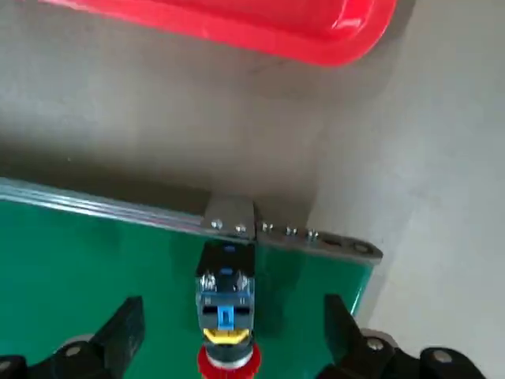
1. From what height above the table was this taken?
about 23.3 centimeters
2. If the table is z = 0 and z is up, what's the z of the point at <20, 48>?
about 0.0 centimeters
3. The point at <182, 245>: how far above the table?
about 6.7 centimeters
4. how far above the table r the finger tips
about 10.1 centimeters
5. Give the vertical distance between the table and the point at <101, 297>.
about 6.8 centimeters
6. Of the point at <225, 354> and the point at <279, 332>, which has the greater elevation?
the point at <225, 354>
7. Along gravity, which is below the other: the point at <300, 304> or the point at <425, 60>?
the point at <425, 60>
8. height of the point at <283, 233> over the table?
about 6.0 centimeters
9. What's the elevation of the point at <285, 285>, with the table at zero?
about 6.8 centimeters
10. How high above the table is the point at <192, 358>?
about 6.9 centimeters
